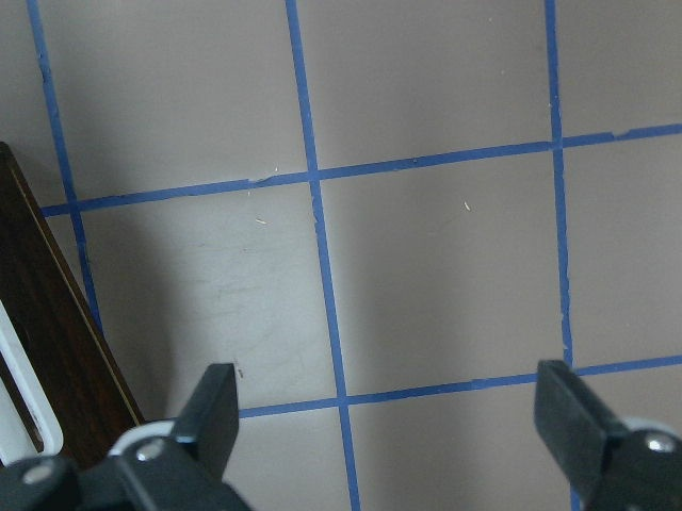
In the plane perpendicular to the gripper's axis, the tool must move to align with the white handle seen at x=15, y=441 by 23.9cm to the left and 12.1cm down.
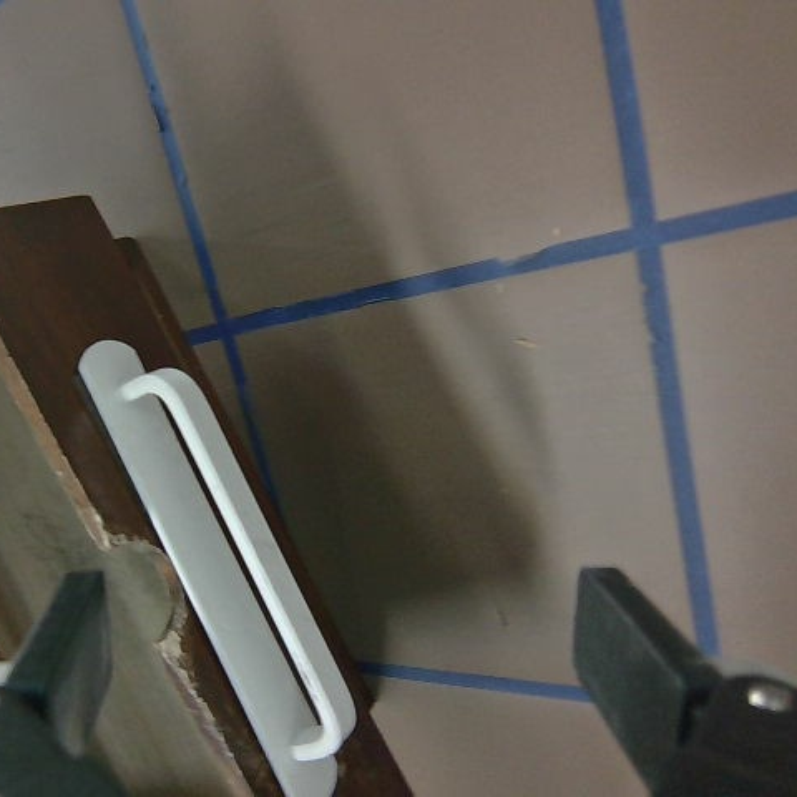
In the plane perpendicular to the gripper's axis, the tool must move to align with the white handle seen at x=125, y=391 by 7.6cm to the left and 1.0cm up.
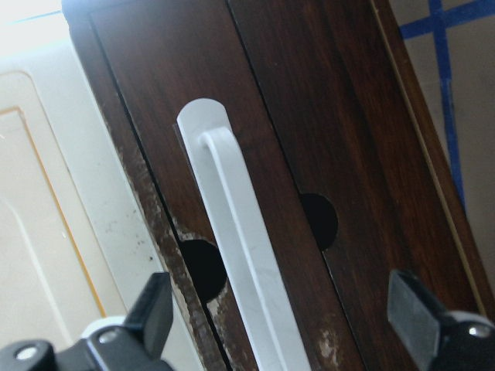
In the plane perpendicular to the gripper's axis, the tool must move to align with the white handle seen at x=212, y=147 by 3.4cm to the left and 5.1cm up.
